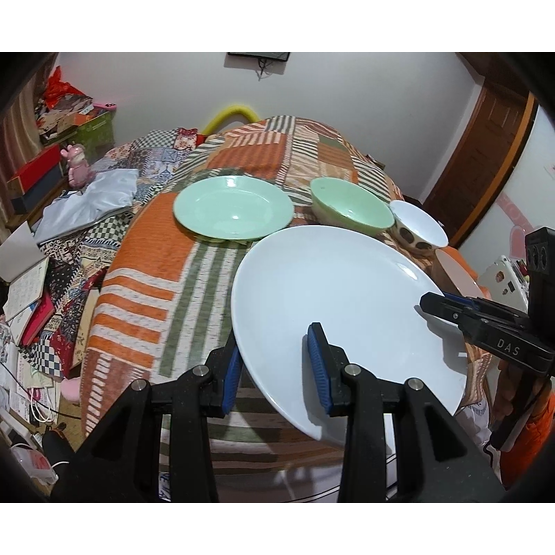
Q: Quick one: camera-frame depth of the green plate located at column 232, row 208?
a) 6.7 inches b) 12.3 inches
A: b
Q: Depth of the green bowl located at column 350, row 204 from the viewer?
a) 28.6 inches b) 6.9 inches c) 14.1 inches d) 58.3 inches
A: c
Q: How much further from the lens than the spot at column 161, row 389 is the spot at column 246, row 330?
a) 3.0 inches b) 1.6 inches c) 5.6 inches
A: b
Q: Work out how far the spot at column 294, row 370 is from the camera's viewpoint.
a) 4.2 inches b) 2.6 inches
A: a
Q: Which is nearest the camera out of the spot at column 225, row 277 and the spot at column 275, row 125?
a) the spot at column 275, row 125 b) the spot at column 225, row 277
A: b
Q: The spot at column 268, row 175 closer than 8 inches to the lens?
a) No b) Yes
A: a
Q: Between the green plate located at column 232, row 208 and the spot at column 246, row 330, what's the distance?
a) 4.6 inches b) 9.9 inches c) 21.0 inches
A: b
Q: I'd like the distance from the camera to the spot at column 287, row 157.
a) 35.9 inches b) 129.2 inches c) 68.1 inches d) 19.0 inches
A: d
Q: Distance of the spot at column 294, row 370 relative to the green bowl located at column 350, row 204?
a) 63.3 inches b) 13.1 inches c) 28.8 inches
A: b
